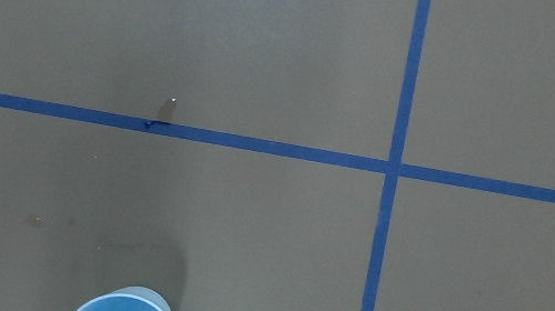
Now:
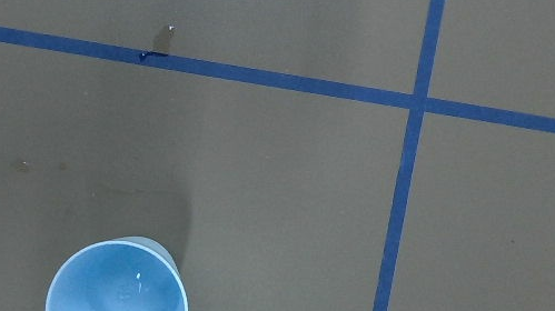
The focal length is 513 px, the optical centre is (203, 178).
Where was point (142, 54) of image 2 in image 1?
[148, 123]
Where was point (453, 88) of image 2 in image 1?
[424, 156]
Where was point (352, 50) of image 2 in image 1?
[333, 121]
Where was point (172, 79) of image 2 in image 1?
[173, 144]
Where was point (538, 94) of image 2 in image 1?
[501, 163]
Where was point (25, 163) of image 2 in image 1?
[38, 218]
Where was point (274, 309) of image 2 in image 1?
out of view
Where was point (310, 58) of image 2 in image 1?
[296, 128]
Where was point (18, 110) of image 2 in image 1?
[34, 170]
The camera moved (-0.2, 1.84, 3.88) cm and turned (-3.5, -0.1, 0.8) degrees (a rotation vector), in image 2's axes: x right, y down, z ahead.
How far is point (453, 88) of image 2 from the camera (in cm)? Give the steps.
Same point in image 1: (424, 156)
Lens distortion: small
Corrected for the turn = (424, 156) rotated by (3.5, 0.1, -0.8) degrees = (426, 121)
Parallax in y = 121 - 88 = 33 px
Pixels from centre = 121 - 178 = -57 px
Depth = (focal length * move down - pixels from centre * move ahead) / parallax = (513 * 1.84 - (-57) * 3.88) / 33 = (943.92 - (-221.16)) / 33 = 1165.08 / 33 = 35.3 cm
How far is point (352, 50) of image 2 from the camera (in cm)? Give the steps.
Same point in image 1: (333, 121)
Lens distortion: small
Corrected for the turn = (333, 121) rotated by (3.5, 0.1, -0.8) degrees = (334, 87)
Parallax in y = 87 - 50 = 37 px
Pixels from centre = 87 - 178 = -91 px
Depth = (focal length * move down - pixels from centre * move ahead) / parallax = (513 * 1.84 - (-91) * 3.88) / 37 = (943.92 - (-353.08)) / 37 = 1297 / 37 = 35.1 cm
